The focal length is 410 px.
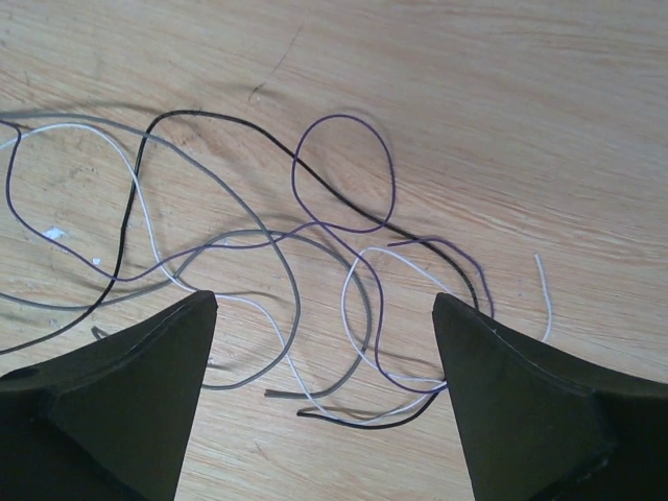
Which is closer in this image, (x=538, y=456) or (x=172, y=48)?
(x=538, y=456)

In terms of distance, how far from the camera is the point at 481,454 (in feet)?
0.333

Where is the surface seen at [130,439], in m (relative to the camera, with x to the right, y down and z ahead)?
(-0.046, 0.042, 0.087)

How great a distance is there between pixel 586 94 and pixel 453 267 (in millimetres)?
143

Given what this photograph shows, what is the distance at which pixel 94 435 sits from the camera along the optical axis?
0.074 meters

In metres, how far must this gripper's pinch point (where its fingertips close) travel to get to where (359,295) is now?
0.131

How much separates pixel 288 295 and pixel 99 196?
0.477 feet

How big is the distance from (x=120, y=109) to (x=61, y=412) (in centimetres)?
25.7

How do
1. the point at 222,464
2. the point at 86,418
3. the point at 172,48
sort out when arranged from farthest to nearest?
1. the point at 222,464
2. the point at 172,48
3. the point at 86,418

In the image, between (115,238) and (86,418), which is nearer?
(86,418)

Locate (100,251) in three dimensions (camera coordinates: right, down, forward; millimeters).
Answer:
(-165, 1, 276)

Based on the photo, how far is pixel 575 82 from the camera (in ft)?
0.873

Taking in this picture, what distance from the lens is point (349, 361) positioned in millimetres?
282

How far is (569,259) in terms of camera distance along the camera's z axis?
0.275 metres

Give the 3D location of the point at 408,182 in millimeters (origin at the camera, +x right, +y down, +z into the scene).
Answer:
(45, -45, 272)

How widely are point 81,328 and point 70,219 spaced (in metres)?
0.076

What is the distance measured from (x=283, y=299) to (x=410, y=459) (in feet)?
0.482

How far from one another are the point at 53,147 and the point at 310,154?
6.88 inches

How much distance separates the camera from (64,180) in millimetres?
272

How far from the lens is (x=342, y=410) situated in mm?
284

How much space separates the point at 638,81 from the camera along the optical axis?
0.872 feet

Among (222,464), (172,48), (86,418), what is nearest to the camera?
(86,418)

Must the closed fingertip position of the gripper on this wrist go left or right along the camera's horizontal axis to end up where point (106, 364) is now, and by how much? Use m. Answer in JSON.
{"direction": "left", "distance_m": 0.041}

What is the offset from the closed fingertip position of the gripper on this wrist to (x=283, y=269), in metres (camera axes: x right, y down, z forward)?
(-0.033, -0.005, 0.128)

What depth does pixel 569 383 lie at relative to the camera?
67 mm

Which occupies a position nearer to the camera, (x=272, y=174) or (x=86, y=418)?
(x=86, y=418)

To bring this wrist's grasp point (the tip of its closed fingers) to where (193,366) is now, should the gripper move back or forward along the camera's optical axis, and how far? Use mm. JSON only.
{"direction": "back", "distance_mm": 25}
